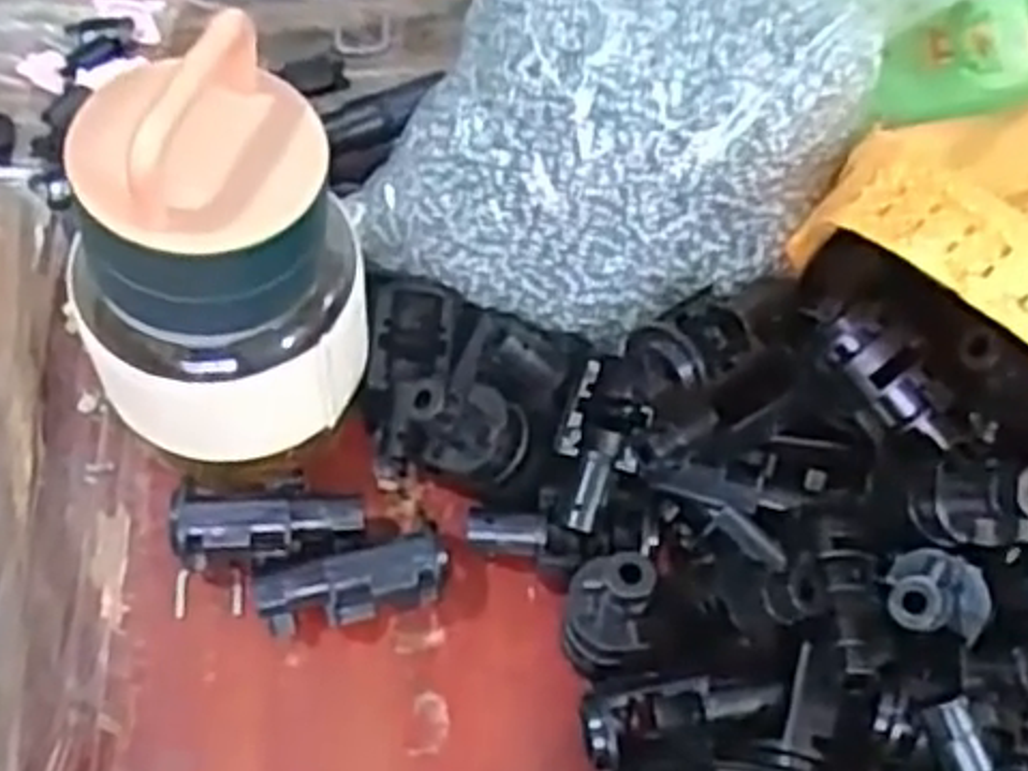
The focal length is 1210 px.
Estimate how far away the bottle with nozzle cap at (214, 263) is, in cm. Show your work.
Endpoints: (223, 9), (220, 465)
Real size ≈ 11.7 cm
Size in pixels = √((223 − 220)² + (465 − 9)²) = 456 px
Depth = focal length × real size ÷ size in pixels = 1210 × 11.7 ÷ 456 = 31.0 cm
